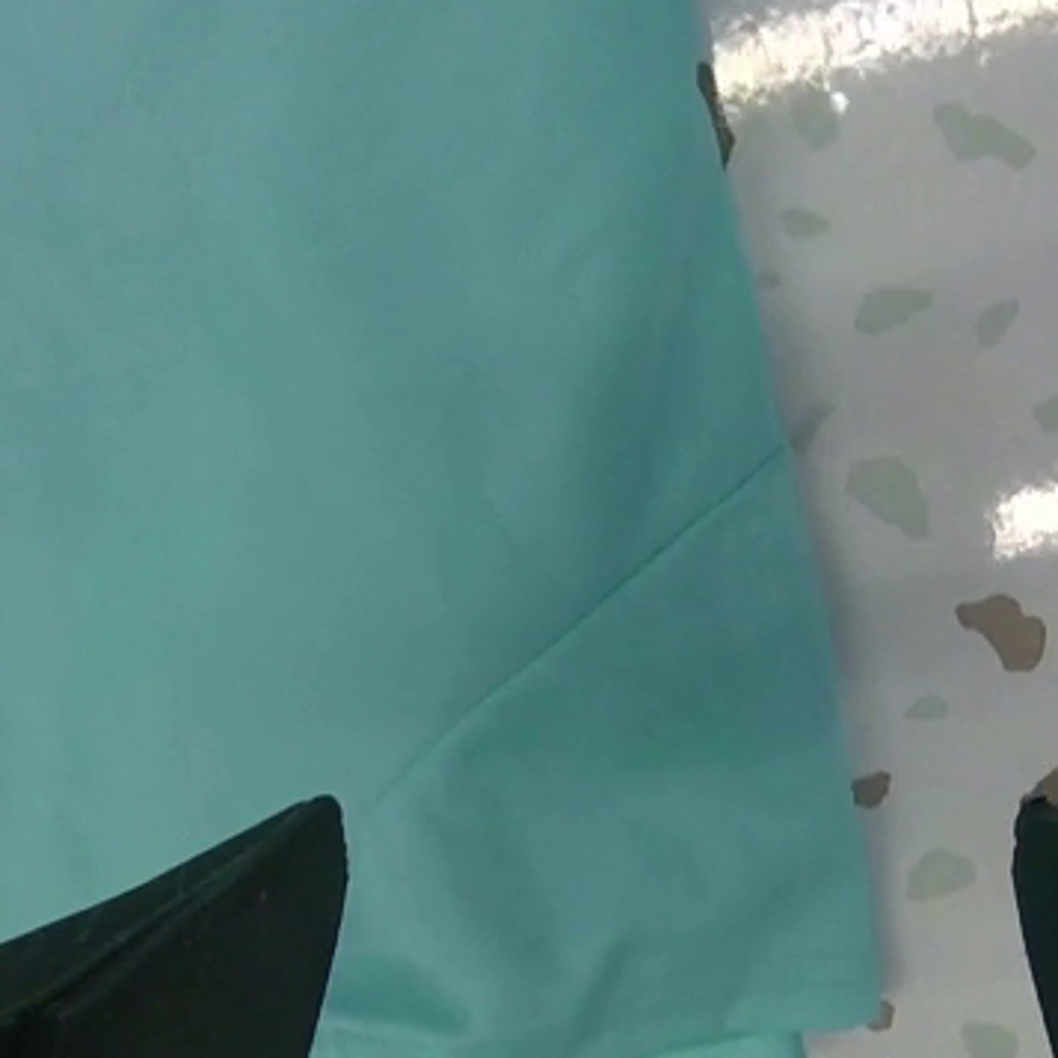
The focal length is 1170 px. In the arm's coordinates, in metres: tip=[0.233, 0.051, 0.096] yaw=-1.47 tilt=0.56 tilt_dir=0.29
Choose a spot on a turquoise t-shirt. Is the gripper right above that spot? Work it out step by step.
Turquoise t-shirt: at (244, 413)
Where the gripper would land: (732, 643)
Error right in the image ≈ -0.096 m
Error up in the image ≈ 0.044 m
Image right, in the arm's axes = (cos(yaw), sin(yaw)) = (cos(-1.47), sin(-1.47)) = (0.101, -0.995)
Image up, in the arm's axes = (-sin(yaw), cos(yaw)) = (0.995, 0.101)
Move = error right × image right + error up × image up = -0.096 × (0.101, -0.995) + 0.044 × (0.995, 0.101) = (0.034, 0.100) m
New position = tip + move = (0.233, 0.051) + (0.034, 0.100) = (0.267, 0.151) m
Length of the move = √(0.034² + 0.100²) = 0.106 m
Lined up (within 0.02 m)? 0.106 ≥ 0.02, so no
